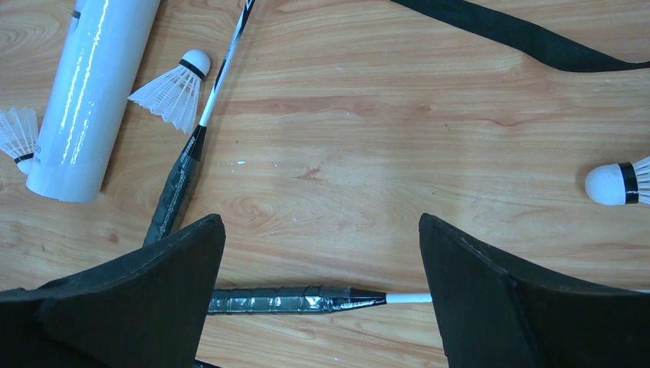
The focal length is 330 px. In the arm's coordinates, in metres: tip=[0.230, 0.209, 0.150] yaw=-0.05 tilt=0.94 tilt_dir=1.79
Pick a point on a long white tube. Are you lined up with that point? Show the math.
Long white tube: pixel (106, 37)
Spot straight below the gripper: (373, 204)
Offset right in the picture ≈ -0.242 m
Offset up in the picture ≈ 0.160 m
Picture right, in the arm's axes = (cos(yaw), sin(yaw)) = (cos(-0.05), sin(-0.05)) = (0.999, -0.050)
Picture up, in the arm's axes = (-sin(yaw), cos(yaw)) = (0.050, 0.999)
Move = offset right × picture right + offset up × picture up = -0.242 × (0.999, -0.050) + 0.160 × (0.050, 0.999) = (-0.234, 0.172) m
New position = tip + move = (0.230, 0.209) + (-0.234, 0.172) = (-0.004, 0.381) m
Distance to move = √((-0.234)² + 0.172²) = 0.290 m
Lined up (within 0.02 m)? 0.290 ≥ 0.02, so no
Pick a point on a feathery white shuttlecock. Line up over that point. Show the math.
Feathery white shuttlecock: pixel (168, 95)
Spot straight below the gripper: (373, 204)
Offset right in the picture ≈ -0.175 m
Offset up in the picture ≈ 0.100 m
Picture right, in the arm's axes = (cos(yaw), sin(yaw)) = (cos(-0.05), sin(-0.05)) = (0.999, -0.050)
Picture up, in the arm's axes = (-sin(yaw), cos(yaw)) = (0.050, 0.999)
Move = offset right × picture right + offset up × picture up = -0.175 × (0.999, -0.050) + 0.100 × (0.050, 0.999) = (-0.170, 0.109) m
New position = tip + move = (0.230, 0.209) + (-0.170, 0.109) = (0.060, 0.318) m
Distance to move = √((-0.170)² + 0.109²) = 0.202 m
Lined up before moving (within 0.02 m)? 0.202 ≥ 0.02, so no
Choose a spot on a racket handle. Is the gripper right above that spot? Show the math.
Racket handle: pixel (312, 299)
Spot straight below the gripper: (373, 204)
Offset right in the picture ≈ -0.048 m
Offset up in the picture ≈ -0.079 m
Picture right, in the arm's axes = (cos(yaw), sin(yaw)) = (cos(-0.05), sin(-0.05)) = (0.999, -0.050)
Picture up, in the arm's axes = (-sin(yaw), cos(yaw)) = (0.050, 0.999)
Move = offset right × picture right + offset up × picture up = -0.048 × (0.999, -0.050) + (-0.079) × (0.050, 0.999) = (-0.052, -0.077) m
New position = tip + move = (0.230, 0.209) + (-0.052, -0.077) = (0.178, 0.132) m
Distance to move = √((-0.052)² + (-0.077)²) = 0.093 m
Lined up (within 0.02 m)? 0.093 ≥ 0.02, so no
